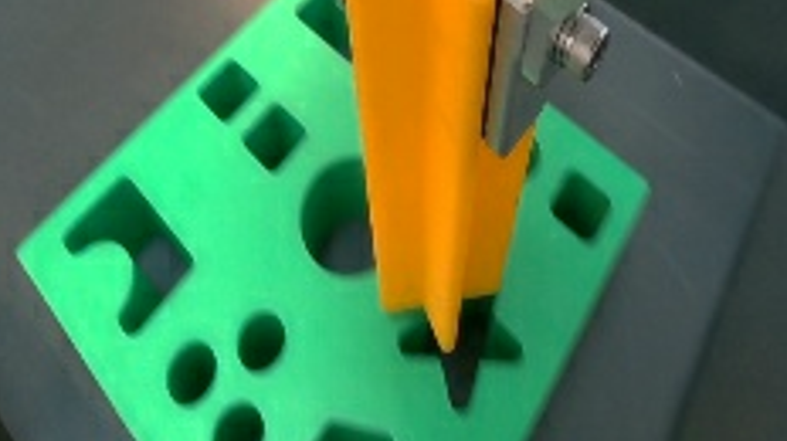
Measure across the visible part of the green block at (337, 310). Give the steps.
True size ≈ 23.2 cm
Edges: (113, 159), (527, 437)
Size in pixels = √((527 - 113)² + (437 - 159)²) = 499 px
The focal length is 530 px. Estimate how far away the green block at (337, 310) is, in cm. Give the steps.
Depth = focal length · true size / size in pixels = 530 · 23.2 / 499 = 24.6 cm
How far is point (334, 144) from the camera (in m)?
0.285
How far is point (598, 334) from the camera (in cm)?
29.4
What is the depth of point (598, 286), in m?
0.252
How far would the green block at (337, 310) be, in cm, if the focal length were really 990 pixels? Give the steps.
Depth = focal length · true size / size in pixels = 990 · 23.2 / 499 = 46.0 cm
